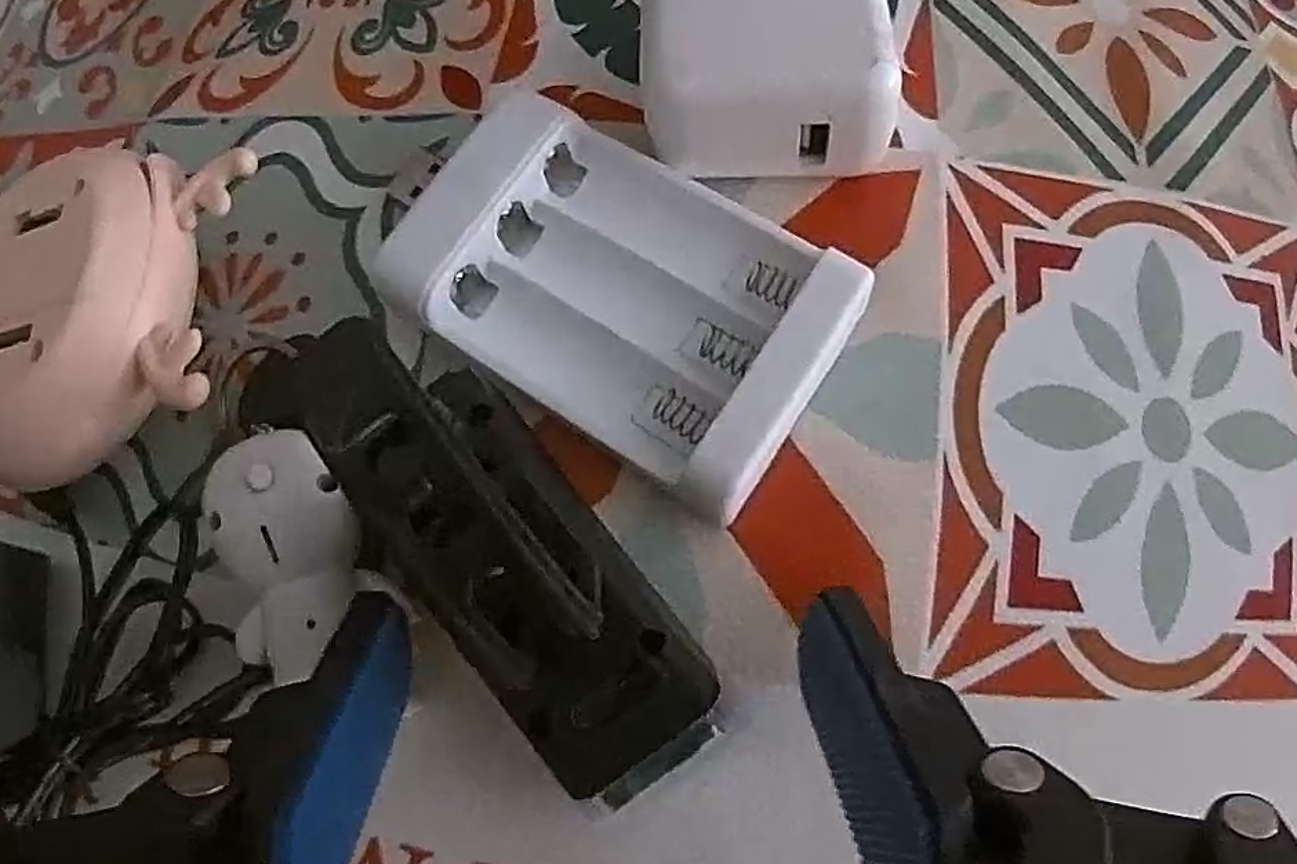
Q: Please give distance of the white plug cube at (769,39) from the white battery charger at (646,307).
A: 5.0 centimeters
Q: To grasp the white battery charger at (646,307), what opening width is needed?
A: 4.6 centimeters
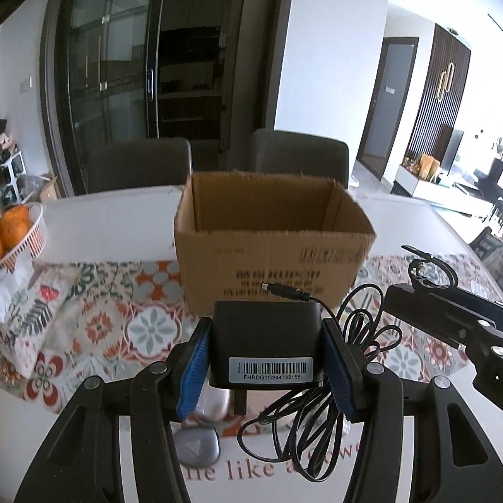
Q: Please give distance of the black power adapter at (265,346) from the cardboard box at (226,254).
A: 16.3 centimeters
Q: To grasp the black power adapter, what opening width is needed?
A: 5.0 centimeters
